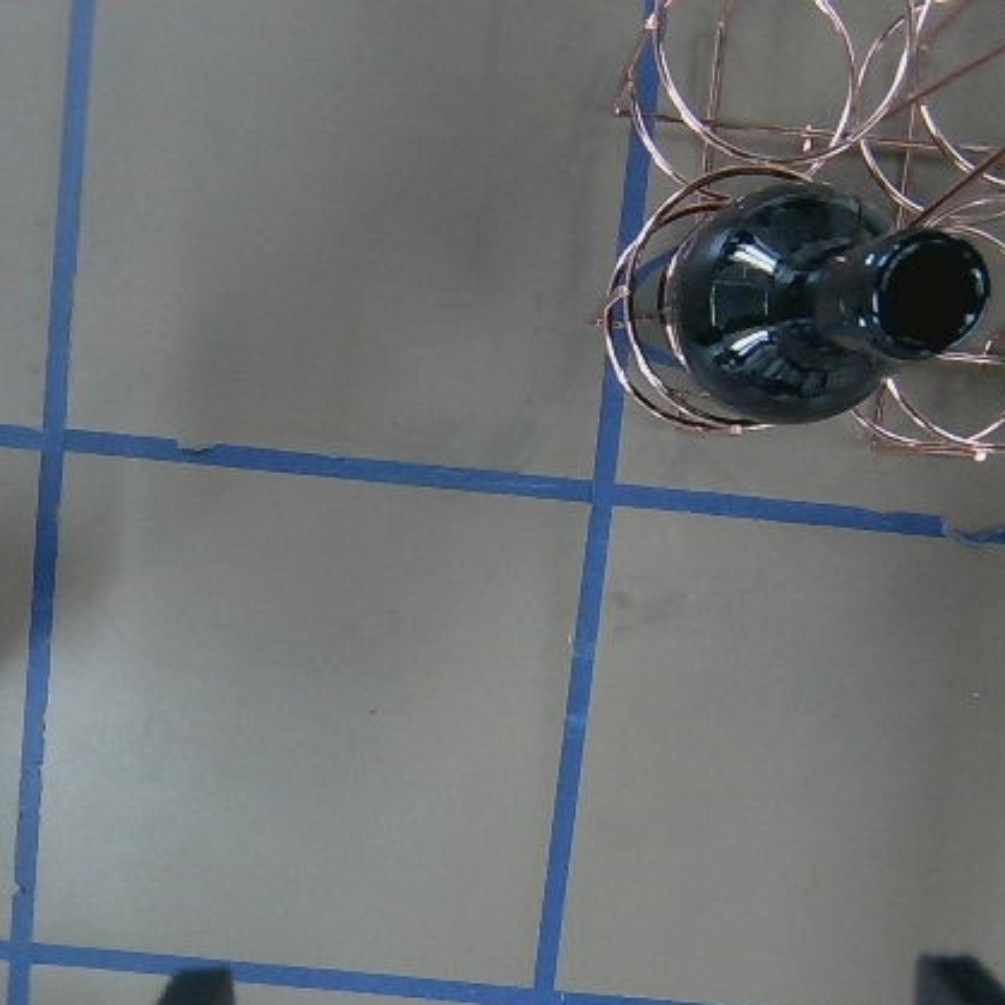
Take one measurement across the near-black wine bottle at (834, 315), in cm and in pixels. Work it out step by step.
Physical size ≈ 6.6 cm
Edge pixels: (759, 193), (877, 385)
Size in pixels = √((877 - 759)² + (385 - 193)²) = 225 px
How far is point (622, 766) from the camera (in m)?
0.512
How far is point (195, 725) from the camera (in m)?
0.508
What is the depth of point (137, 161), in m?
0.478
